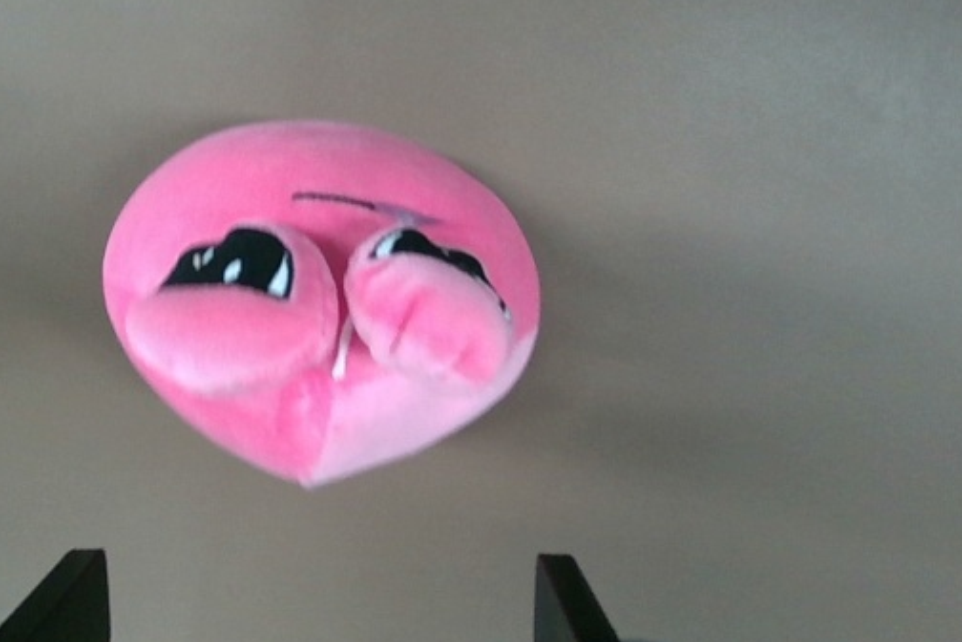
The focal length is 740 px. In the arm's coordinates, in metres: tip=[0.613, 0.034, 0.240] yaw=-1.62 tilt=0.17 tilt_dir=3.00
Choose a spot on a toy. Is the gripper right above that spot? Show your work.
Toy: pixel (321, 291)
Going straight down, the gripper lands at: (348, 400)
Gap right in the picture ~ -0.005 m
Gap up in the picture ~ 0.047 m
Picture right, in the arm's axes = (cos(yaw), sin(yaw)) = (cos(-1.62), sin(-1.62)) = (-0.049, -0.999)
Picture up, in the arm's axes = (-sin(yaw), cos(yaw)) = (0.999, -0.049)
Move = gap right * picture right + gap up * picture up = -0.005 * (-0.049, -0.999) + 0.047 * (0.999, -0.049) = (0.047, 0.003) m
New position = tip + move = (0.613, 0.034) + (0.047, 0.003) = (0.660, 0.037) m
Distance to move = sqrt(0.047**2 + 0.003**2) = 0.047 m
Lined up (within 0.02 m)? 0.047 >= 0.02, so no
